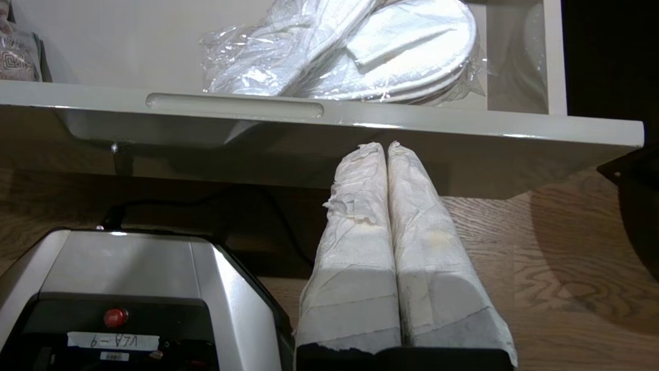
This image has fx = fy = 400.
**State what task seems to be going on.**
The robot seems to be opening or closing a drawer with its wrapped gripper.

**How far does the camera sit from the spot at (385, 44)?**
I'd estimate 44.5cm.

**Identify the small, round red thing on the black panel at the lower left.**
It looks like a red push button on a silver and black machine.

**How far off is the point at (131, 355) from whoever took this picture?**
Close to 57.7cm.

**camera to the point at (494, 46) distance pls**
Depth: 46.0cm.

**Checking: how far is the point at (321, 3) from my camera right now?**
Estimated at 43.5cm.

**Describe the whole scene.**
A pale drawer stands open above a wood floor, holding white items in clear plastic packaging. Two gripper fingers wrapped in whitish tape reach up to the drawer's front. At the lower left is a silver and black machine with a red button and a white label.

